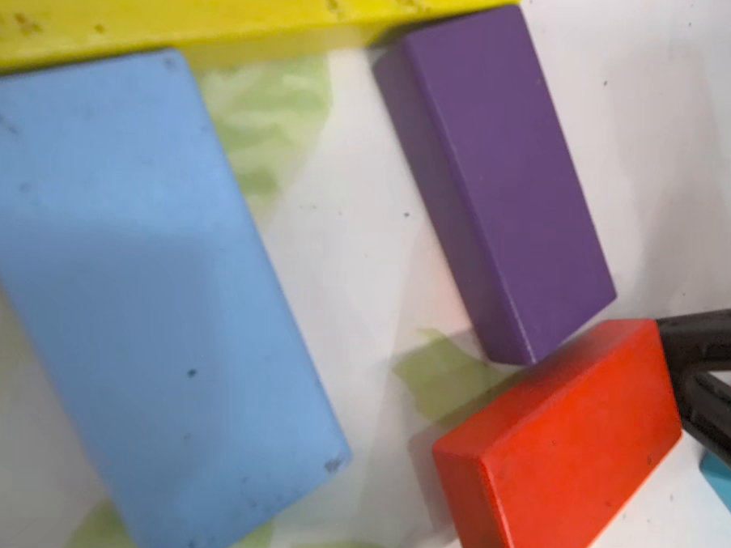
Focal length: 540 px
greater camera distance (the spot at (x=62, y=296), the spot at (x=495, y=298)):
the spot at (x=495, y=298)
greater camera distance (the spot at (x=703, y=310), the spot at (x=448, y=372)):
the spot at (x=703, y=310)
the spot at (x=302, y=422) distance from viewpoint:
3.4 inches
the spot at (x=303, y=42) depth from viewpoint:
3.8 inches
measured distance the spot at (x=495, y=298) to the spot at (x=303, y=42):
2.1 inches
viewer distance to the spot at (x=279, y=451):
3.3 inches
